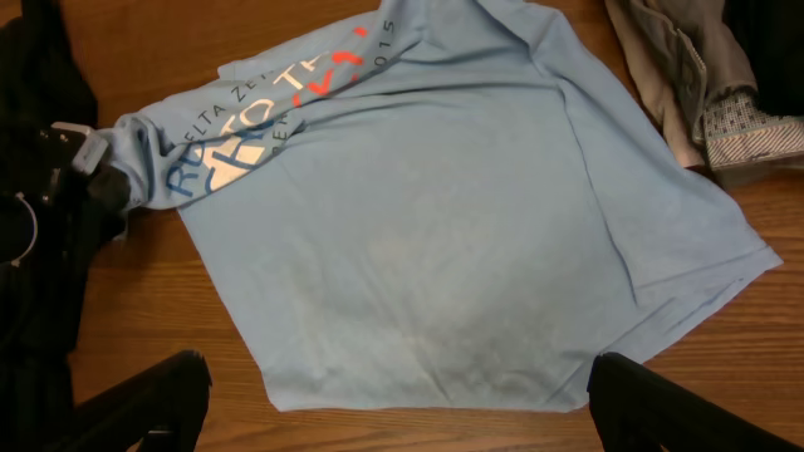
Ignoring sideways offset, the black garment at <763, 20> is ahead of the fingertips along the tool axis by 202 millimeters.
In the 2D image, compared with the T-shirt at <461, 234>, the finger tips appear lower.
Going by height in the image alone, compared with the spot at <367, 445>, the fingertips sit higher.
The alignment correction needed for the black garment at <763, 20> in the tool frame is 218 millimeters right and 82 millimeters up.
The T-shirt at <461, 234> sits 289 millimeters from the gripper's fingertips.
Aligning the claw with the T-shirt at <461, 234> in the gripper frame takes 56 millimeters right and 93 millimeters down.
